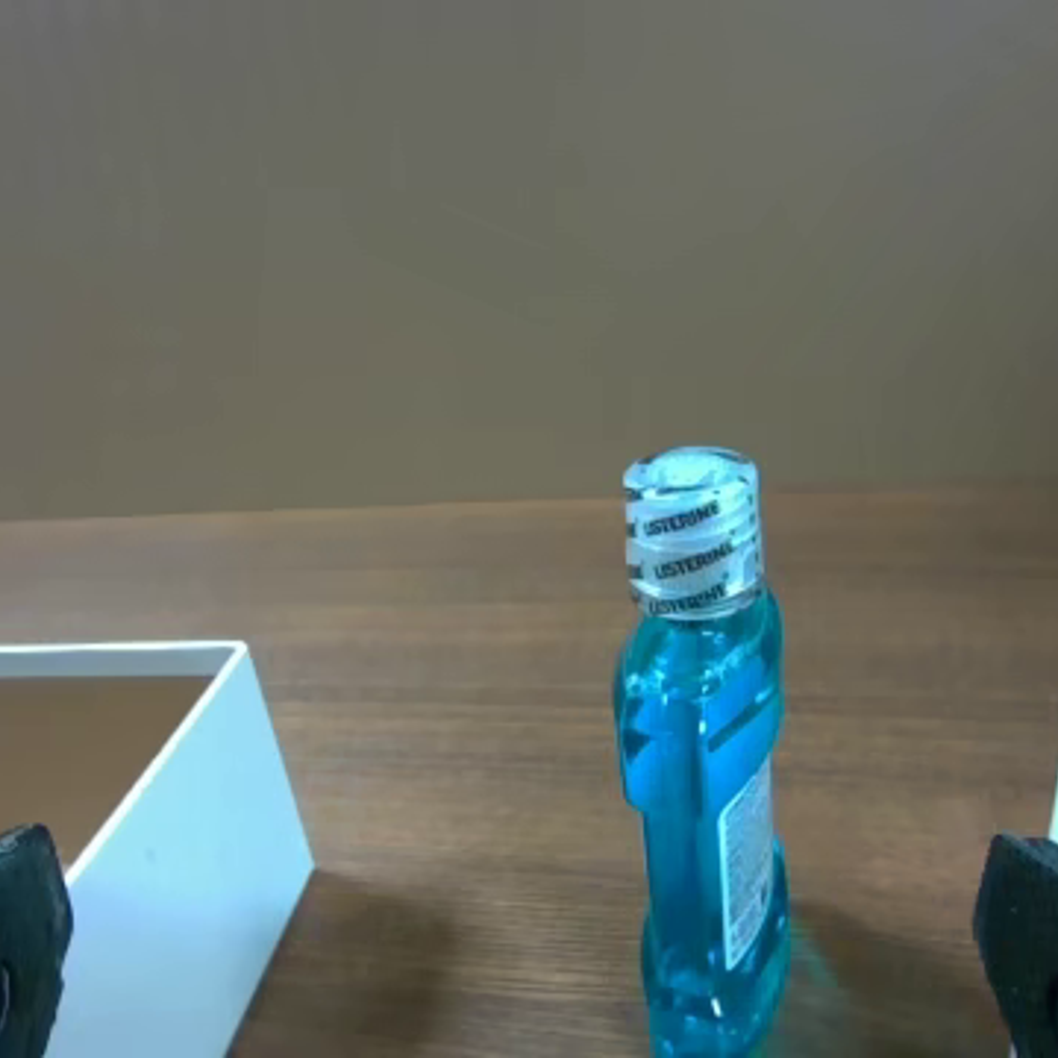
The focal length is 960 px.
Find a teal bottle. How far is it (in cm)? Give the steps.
Pixel: (703, 656)
Edge pixels: (622, 755), (772, 751)
Size in the image = √((772 − 622)² + (755 − 751)²) = 150 px
Physical size ≈ 3.6 cm
Depth = focal length × physical size ÷ size in the image = 960 × 3.6 ÷ 150 = 23.0 cm
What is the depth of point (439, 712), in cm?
44.0
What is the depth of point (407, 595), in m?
0.543
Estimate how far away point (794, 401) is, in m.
0.574
